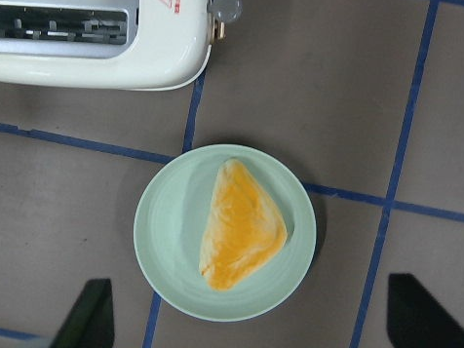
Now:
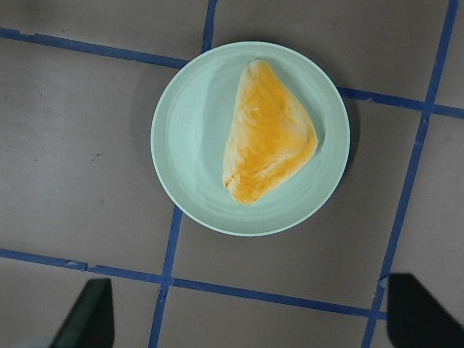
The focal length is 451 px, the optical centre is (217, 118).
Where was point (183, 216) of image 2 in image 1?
[161, 300]
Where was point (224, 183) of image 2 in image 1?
[200, 271]
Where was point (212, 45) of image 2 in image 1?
[193, 144]
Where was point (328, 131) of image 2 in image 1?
[297, 223]
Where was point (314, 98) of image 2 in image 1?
[284, 194]
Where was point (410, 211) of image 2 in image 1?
[374, 298]
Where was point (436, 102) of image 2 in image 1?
[395, 199]
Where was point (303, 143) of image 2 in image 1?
[272, 238]
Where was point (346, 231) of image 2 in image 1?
[314, 316]
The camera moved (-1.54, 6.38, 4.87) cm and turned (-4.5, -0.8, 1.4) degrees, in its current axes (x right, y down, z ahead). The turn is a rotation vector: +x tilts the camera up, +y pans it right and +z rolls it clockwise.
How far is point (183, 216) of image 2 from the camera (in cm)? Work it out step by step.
Match in image 1: (161, 300)
Lens distortion: small
Corrected for the turn = (161, 300) rotated by (4.5, 0.8, -1.4) degrees = (173, 261)
Parallax in y = 261 - 216 = 45 px
Pixels from centre = 261 - 118 = 143 px
Depth = (focal length * move down - pixels from centre * move ahead) / parallax = (451 * 6.38 - 143 * 4.87) / 45 = (2877.38 - 696.41) / 45 = 2180.97 / 45 = 48.5 cm
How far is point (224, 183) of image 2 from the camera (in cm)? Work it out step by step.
Match in image 1: (200, 271)
Lens distortion: small
Corrected for the turn = (200, 271) rotated by (4.5, 0.8, -1.4) degrees = (210, 233)
Parallax in y = 233 - 183 = 50 px
Pixels from centre = 233 - 118 = 115 px
Depth = (focal length * move down - pixels from centre * move ahead) / parallax = (451 * 6.38 - 115 * 4.87) / 50 = (2877.38 - 560.05) / 50 = 2317.33 / 50 = 46.3 cm
